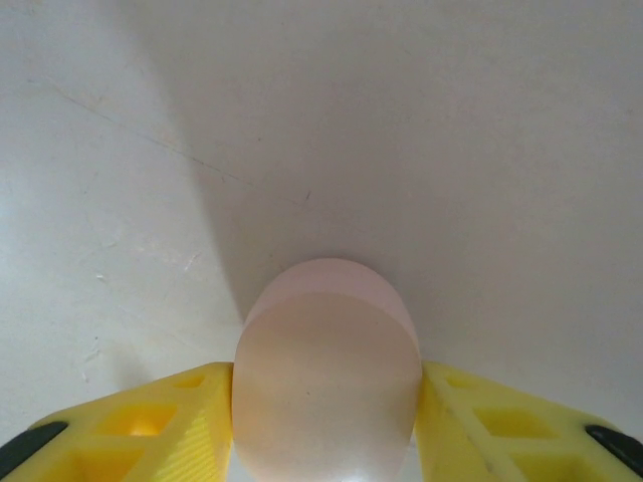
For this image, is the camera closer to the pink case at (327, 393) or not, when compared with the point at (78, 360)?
yes

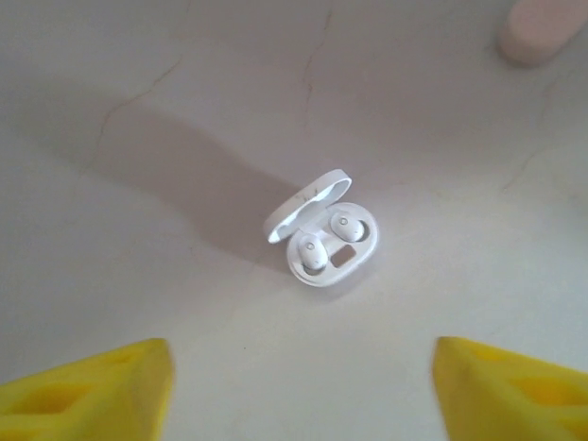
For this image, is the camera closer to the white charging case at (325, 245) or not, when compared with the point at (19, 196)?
yes

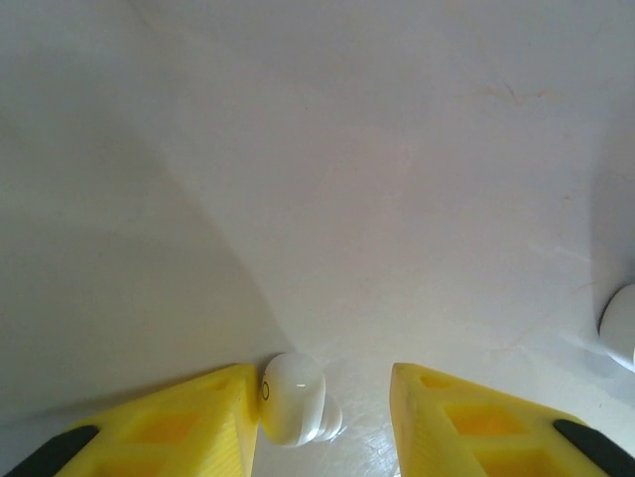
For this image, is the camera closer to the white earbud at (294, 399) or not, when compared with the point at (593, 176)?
yes

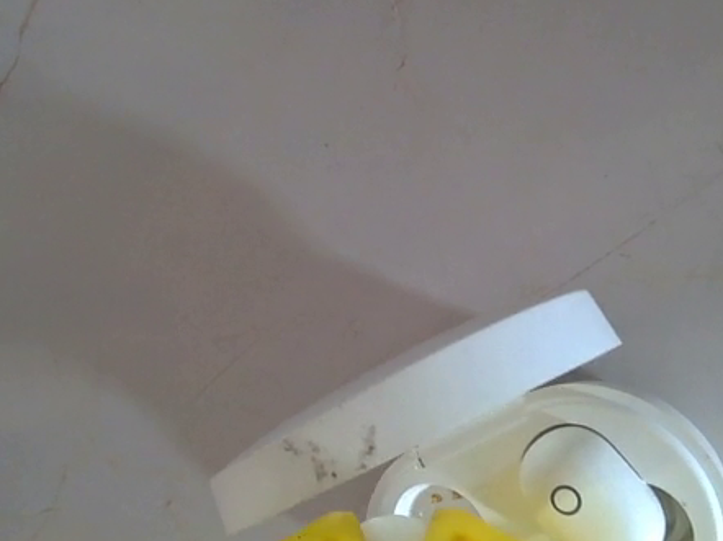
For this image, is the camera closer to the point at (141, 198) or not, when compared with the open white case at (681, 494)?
no

